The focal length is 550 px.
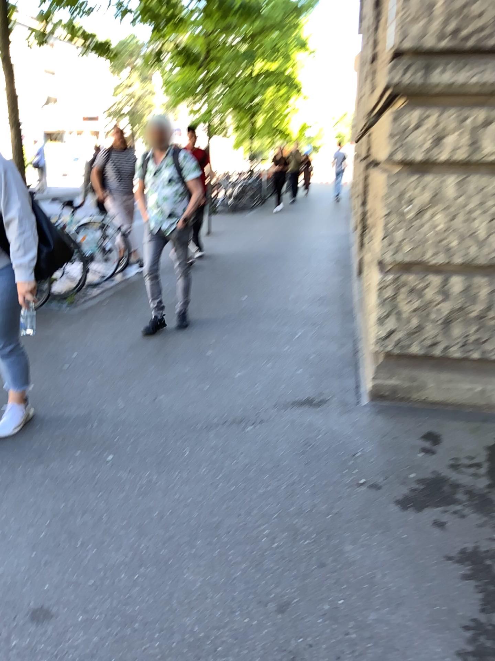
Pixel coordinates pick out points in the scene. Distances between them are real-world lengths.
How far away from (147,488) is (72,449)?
0.51m

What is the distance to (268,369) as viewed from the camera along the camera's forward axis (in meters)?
3.57

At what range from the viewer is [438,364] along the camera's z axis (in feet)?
10.1

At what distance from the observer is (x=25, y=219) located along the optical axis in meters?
2.36

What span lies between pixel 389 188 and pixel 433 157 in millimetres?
252

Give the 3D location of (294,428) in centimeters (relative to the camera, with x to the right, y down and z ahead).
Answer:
(23, 51, 281)

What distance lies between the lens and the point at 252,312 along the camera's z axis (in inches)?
190

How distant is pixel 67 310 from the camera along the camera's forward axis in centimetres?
494

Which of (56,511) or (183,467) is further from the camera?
(183,467)

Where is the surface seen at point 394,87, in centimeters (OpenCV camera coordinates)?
(70, -116, 264)

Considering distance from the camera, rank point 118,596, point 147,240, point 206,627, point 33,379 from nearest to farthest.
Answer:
point 206,627
point 118,596
point 33,379
point 147,240

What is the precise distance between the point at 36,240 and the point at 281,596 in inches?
69.9

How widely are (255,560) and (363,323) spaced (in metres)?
1.53

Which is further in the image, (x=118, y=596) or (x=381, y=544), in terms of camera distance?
(x=381, y=544)

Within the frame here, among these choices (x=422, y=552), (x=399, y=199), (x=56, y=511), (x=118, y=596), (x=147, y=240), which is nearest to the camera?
(x=118, y=596)

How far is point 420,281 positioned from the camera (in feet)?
9.57

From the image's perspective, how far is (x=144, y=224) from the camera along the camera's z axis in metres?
4.26

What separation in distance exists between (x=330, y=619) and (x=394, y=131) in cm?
217

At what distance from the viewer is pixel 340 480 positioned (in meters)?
2.38

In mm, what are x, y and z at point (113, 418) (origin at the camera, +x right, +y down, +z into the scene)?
(-716, 475, 2906)

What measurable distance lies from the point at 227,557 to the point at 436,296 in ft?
5.76

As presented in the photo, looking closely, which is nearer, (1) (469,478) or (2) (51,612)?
(2) (51,612)

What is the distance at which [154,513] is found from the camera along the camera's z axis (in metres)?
2.16
